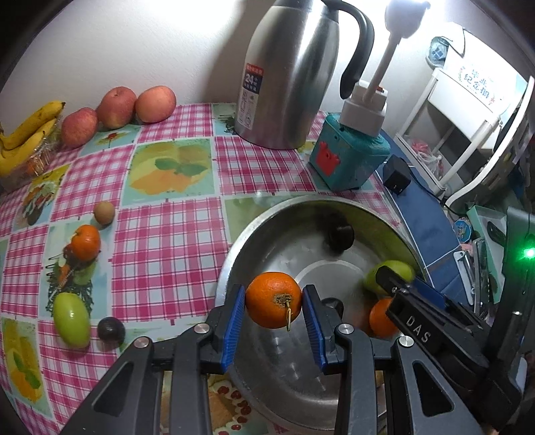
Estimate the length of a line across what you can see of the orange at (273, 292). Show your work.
Physical span ~ 3.4 cm
Edges: (273, 271), (273, 328)
Span in pixels = 328 - 271 = 57 px
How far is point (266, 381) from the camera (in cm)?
13.2
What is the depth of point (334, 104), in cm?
40.8
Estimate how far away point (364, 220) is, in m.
0.220
